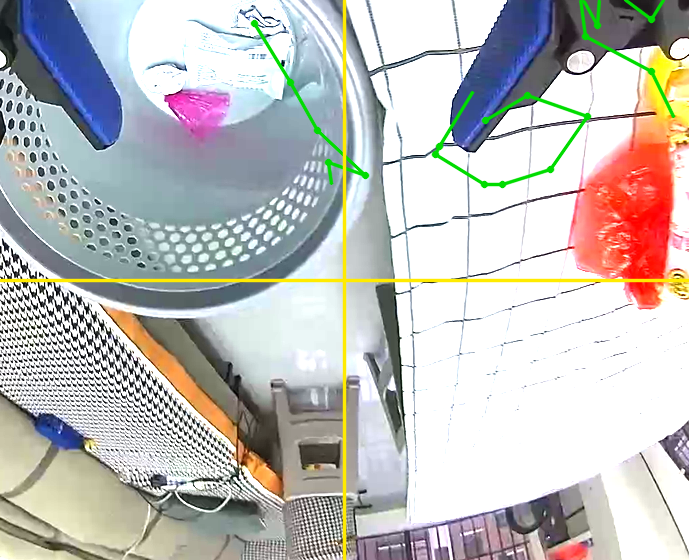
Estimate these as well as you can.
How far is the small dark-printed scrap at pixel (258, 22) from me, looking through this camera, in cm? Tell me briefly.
Somewhere near 36.3 cm.
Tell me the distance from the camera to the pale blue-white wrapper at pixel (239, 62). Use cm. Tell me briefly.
I'd say 37.5 cm.
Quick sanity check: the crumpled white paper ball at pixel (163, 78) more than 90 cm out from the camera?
No
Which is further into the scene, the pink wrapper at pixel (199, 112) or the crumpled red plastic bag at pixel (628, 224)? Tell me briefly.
The pink wrapper is the more distant one.
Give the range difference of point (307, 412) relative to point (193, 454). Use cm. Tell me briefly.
Something like 56.1 cm.
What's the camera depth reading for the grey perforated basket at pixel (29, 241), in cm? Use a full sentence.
The camera is 23.3 cm from the grey perforated basket at pixel (29, 241).
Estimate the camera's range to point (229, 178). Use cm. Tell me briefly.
It's roughly 37.1 cm from the lens.
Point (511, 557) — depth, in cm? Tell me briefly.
Its depth is about 297.8 cm.
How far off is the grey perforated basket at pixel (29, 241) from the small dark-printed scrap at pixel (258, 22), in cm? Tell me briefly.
About 31.0 cm, straight-line.
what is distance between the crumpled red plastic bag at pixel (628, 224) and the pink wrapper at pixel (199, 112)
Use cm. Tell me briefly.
That's roughly 42.1 cm.
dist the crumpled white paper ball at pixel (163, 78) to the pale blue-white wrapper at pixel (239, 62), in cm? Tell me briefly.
Looks like 8.6 cm.
